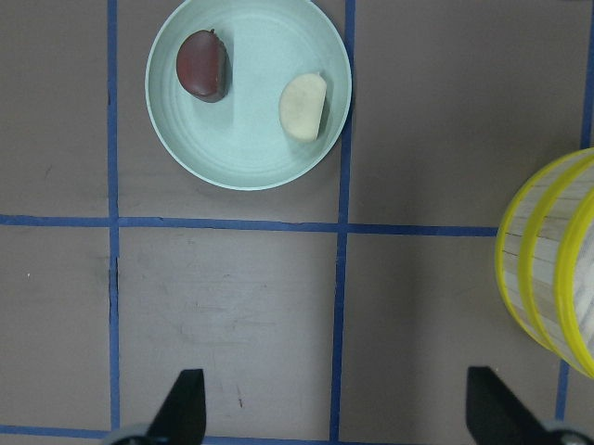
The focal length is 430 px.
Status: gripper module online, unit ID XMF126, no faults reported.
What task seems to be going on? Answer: Picking or placing food-like items
What's the camera's distance to the plate at (242, 158) (cm)? Digits only. Answer: 43.9
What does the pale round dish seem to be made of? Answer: It seems to be made of plastic.
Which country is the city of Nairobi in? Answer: Nairobi is in Kenya.
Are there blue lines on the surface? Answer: Yes, blue lines cross the surface.
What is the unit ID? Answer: The unit ID is XMF126.
